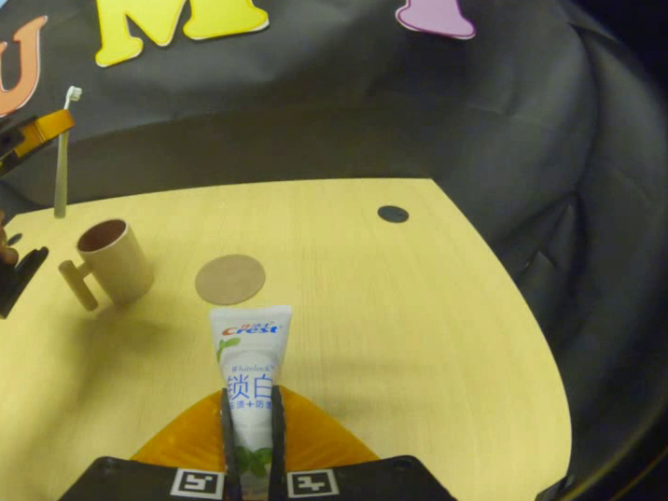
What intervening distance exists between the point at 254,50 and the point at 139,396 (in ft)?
1.889

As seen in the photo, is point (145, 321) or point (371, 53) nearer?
point (145, 321)

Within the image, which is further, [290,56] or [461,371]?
[290,56]

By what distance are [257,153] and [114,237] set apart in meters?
0.316

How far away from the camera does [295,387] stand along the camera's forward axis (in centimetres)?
25.1

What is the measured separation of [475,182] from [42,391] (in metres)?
0.843

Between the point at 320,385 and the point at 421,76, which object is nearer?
the point at 320,385

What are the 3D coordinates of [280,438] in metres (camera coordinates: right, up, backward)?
(-0.014, -0.075, -0.086)

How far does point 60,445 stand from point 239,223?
436 millimetres

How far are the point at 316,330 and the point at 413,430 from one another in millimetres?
157

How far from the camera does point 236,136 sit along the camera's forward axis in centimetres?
48.5

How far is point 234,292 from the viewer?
13.33 inches

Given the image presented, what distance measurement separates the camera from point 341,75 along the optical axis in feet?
1.403

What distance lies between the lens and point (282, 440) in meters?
0.084

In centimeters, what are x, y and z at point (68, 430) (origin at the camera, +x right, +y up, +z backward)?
(-25.2, -21.4, -15.5)

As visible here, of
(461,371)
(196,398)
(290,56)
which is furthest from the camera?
(290,56)

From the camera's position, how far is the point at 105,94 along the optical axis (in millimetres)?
369

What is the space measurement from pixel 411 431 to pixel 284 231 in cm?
34.4

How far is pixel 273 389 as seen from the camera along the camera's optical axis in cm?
12.7

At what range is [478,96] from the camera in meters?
0.453

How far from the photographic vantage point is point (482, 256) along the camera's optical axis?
16.62 inches

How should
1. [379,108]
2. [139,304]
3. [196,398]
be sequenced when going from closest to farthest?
[196,398], [139,304], [379,108]

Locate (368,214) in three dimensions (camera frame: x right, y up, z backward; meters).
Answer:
(0.058, 0.067, -0.489)
